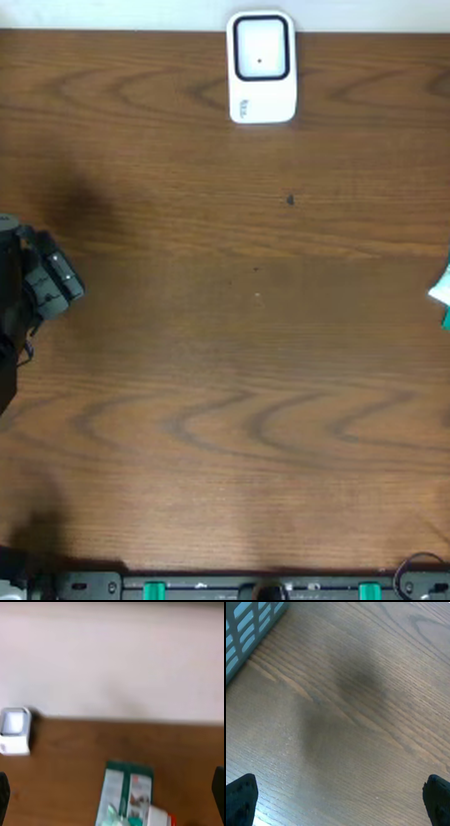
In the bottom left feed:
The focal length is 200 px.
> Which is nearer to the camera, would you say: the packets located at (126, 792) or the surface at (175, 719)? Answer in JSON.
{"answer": "packets located at (126, 792)"}
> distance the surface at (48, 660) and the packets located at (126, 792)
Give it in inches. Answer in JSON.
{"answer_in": 16.0}
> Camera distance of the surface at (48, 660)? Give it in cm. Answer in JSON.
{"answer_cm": 53.5}
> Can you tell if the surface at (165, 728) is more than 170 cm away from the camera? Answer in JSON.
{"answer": false}
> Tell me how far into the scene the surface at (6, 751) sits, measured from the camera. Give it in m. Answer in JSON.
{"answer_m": 0.580}
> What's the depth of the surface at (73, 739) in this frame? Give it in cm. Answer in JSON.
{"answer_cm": 64.6}
